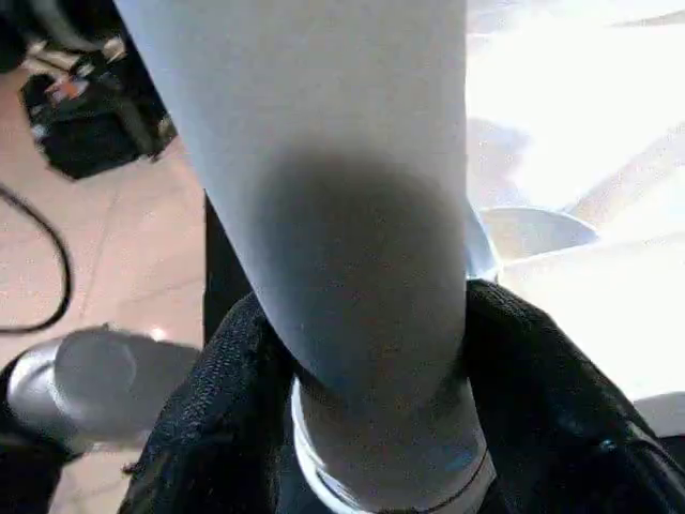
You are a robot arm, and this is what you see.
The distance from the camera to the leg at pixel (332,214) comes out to 59 mm.
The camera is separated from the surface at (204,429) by 64 mm.
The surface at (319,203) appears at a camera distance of 58 mm.
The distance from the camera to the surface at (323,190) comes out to 57 mm.
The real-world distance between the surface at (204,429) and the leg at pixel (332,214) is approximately 38 mm.
